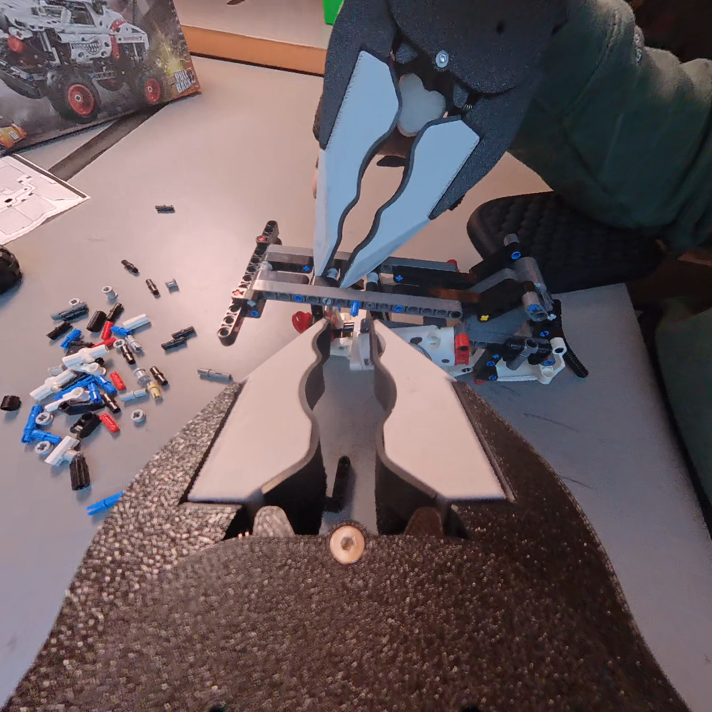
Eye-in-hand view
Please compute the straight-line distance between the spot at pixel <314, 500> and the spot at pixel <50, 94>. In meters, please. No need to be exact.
around 0.51 m
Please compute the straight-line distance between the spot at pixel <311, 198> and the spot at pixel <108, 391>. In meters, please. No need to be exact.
around 0.26 m
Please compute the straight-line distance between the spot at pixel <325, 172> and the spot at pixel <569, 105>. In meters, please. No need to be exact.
around 0.20 m
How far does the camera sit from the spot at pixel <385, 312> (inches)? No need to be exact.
around 7 in
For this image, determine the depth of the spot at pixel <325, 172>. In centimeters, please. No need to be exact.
around 15 cm
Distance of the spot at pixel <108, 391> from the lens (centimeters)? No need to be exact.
around 20 cm
